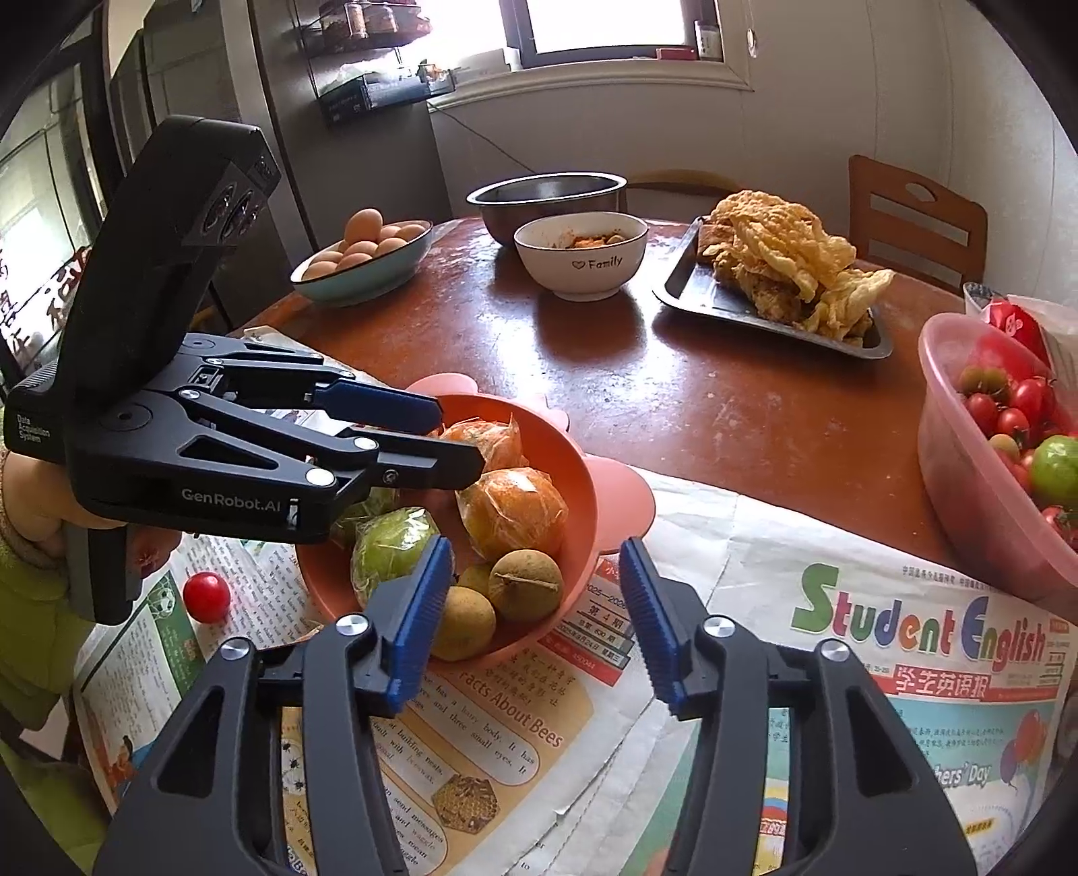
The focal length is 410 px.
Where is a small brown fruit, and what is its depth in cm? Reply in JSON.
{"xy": [524, 583], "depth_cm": 12.9}
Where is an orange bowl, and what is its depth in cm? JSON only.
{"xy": [580, 499], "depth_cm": 17.4}
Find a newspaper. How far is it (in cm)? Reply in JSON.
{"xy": [775, 573], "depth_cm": 14.9}
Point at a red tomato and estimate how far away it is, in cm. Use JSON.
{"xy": [206, 597], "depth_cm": 15.7}
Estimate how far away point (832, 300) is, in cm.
24.0
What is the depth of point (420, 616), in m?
0.089
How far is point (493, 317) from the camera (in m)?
0.340
